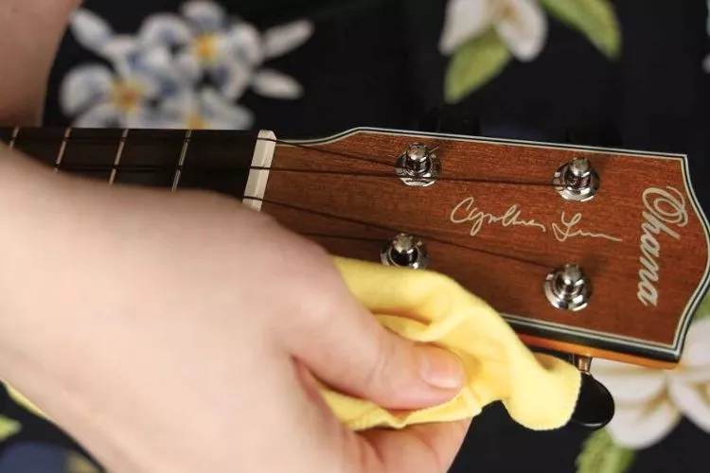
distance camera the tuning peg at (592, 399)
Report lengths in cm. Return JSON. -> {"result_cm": 37.6}
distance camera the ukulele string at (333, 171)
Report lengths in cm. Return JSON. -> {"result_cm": 41.4}
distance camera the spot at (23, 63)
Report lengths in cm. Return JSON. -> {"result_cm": 50.9}
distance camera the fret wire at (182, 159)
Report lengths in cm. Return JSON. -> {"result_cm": 43.0}
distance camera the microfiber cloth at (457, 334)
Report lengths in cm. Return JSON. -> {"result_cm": 36.8}
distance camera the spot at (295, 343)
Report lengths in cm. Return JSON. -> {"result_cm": 34.3}
